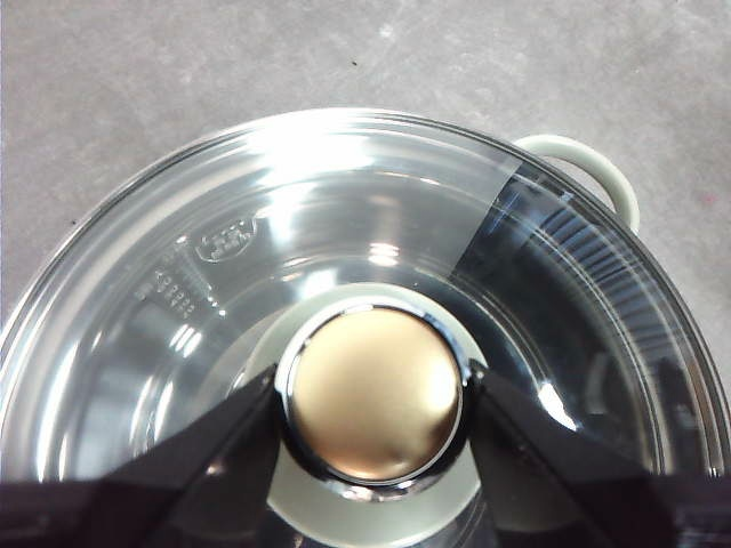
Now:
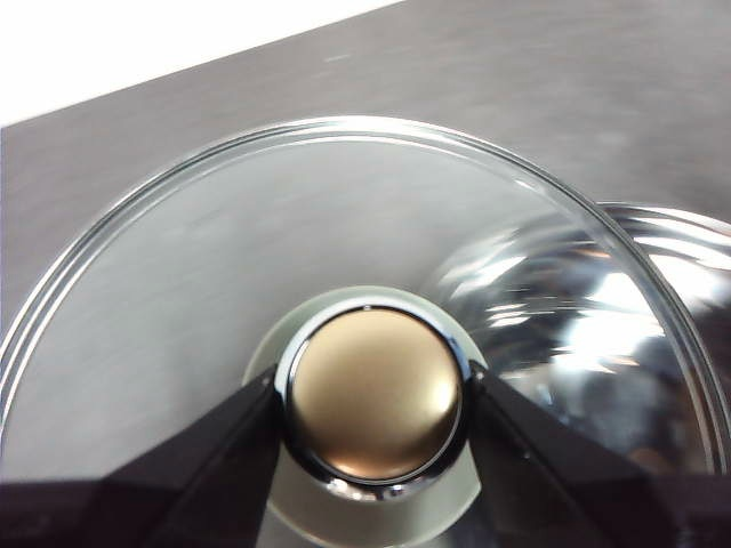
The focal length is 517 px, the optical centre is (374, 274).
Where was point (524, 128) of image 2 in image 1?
[271, 31]
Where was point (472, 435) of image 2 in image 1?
on the gripper
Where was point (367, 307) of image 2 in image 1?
moved
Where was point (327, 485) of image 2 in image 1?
moved
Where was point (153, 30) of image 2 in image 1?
out of view
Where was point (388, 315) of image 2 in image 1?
moved
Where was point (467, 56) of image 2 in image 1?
out of view
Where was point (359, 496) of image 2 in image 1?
moved
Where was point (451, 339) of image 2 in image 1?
moved
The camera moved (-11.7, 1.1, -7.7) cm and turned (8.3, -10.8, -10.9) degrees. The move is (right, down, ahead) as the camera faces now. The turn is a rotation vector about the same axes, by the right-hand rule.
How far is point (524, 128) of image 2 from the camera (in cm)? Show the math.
Same point in image 1: (271, 31)
Lens distortion: small
Without the rotation = (271, 31) rotated by (-8.3, 10.8, 10.9) degrees = (410, 114)
Disparity in x = 410 - 524 = -114 px
Pixels from centre = 410 - 374 = 36 px
Depth = (focal length × move right - pixels from centre × move ahead) / disparity = (517 × (-11.7) - 36 × (-7.7)) / (-114) = (-6048.9 - (-277.2)) / (-114) = -5771.7 / (-114) = 50.6 cm
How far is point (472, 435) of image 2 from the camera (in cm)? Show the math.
Same point in image 1: it moves with the camera, so can't triangulate
Depth ≈ 11.5 cm
